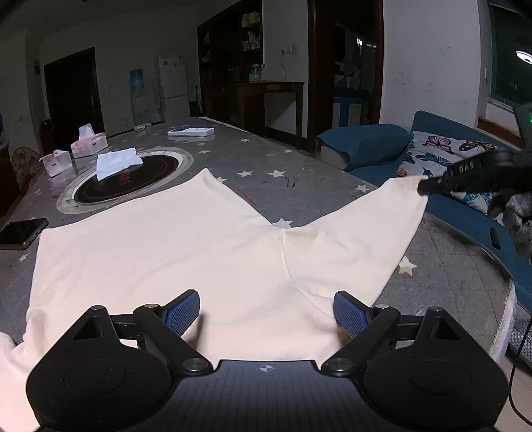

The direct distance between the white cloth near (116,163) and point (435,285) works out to 64.5 centimetres.
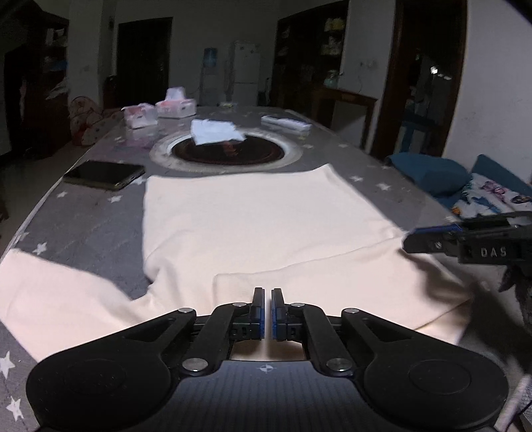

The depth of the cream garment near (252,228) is 25.1 centimetres.
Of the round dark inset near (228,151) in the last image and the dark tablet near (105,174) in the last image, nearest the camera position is the dark tablet.
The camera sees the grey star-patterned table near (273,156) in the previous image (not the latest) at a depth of 46.4 centimetres.
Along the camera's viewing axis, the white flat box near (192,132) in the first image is 64.4 centimetres out.
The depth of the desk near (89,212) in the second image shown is 25.9 centimetres.
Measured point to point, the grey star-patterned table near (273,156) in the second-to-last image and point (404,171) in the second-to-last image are 103.0 centimetres apart.
